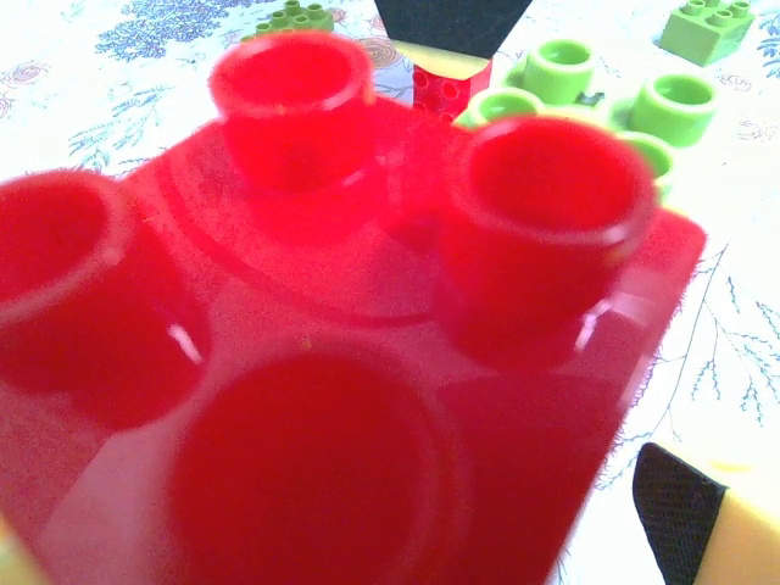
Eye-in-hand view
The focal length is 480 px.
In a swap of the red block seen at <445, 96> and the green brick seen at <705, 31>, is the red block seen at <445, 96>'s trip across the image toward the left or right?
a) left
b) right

b)

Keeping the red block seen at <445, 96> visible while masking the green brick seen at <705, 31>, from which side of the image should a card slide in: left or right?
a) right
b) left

a)

